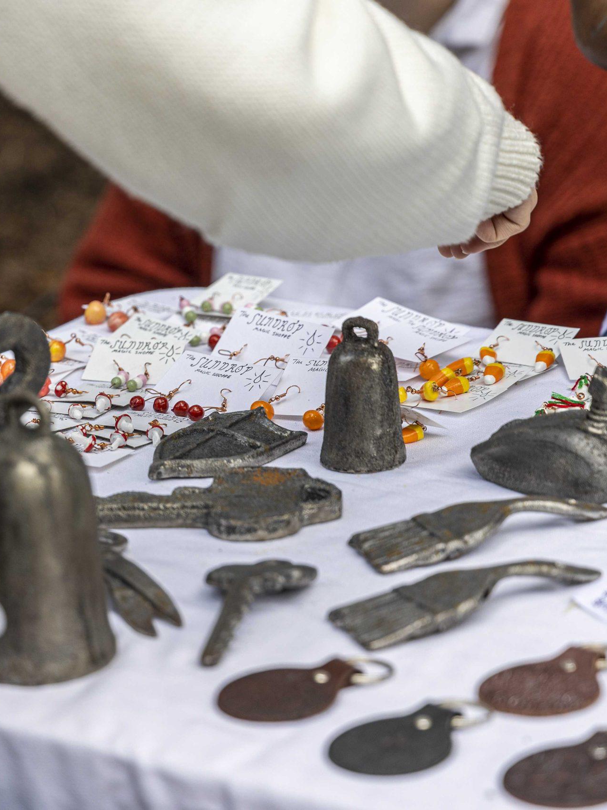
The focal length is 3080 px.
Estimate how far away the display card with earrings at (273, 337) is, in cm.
264.5
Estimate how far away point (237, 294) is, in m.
2.833
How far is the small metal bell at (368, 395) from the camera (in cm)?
233.8
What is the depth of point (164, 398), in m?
2.503
